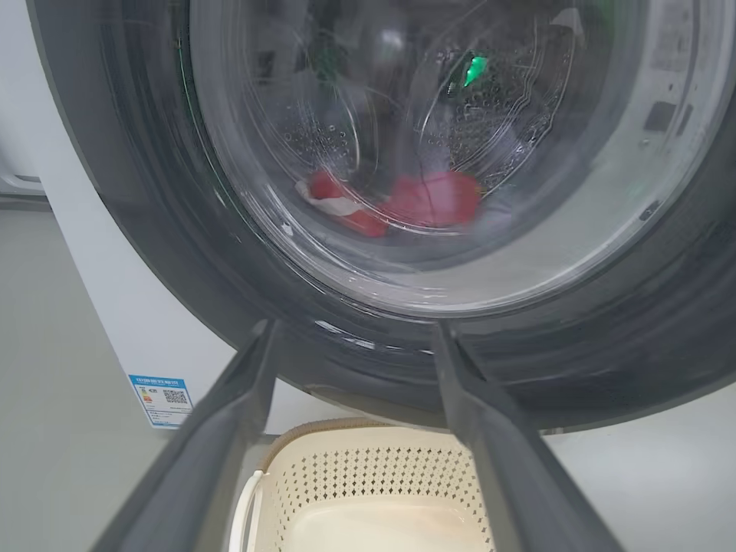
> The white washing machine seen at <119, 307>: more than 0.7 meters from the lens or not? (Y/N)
N
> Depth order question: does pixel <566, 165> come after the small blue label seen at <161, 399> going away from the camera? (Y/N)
N
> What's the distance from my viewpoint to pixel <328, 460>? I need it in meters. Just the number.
0.396
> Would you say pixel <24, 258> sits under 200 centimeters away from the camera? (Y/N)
Y
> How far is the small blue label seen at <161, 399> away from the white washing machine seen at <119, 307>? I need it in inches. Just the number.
5.6
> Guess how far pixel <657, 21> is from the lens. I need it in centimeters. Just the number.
23.1
